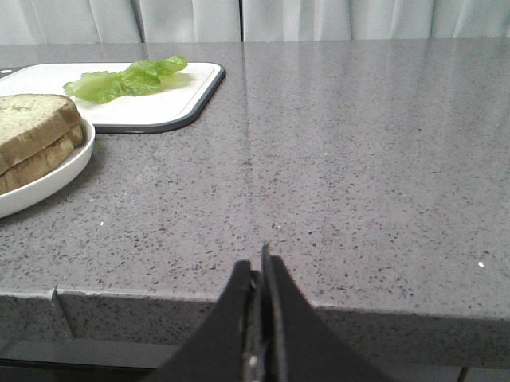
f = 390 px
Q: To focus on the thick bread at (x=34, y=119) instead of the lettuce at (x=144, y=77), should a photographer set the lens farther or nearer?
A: Nearer.
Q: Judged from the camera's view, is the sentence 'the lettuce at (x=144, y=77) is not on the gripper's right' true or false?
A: True.
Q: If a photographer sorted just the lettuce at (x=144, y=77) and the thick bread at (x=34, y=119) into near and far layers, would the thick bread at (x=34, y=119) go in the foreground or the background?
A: The foreground.
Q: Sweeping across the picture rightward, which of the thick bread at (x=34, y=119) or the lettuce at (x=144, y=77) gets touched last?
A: The lettuce.
